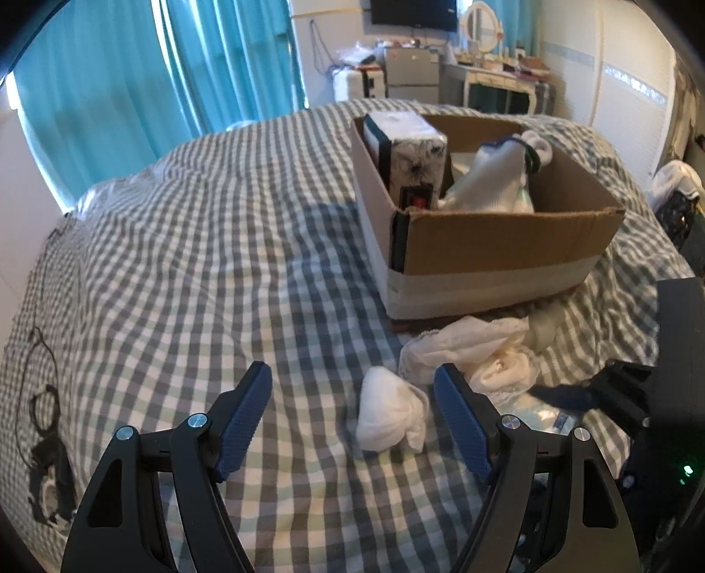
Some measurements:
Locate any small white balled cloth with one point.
<390, 417>
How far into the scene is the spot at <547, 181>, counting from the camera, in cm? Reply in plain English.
Estimated at 22.3 centimetres.
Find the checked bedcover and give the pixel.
<176, 265>
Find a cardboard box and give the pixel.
<507, 247>
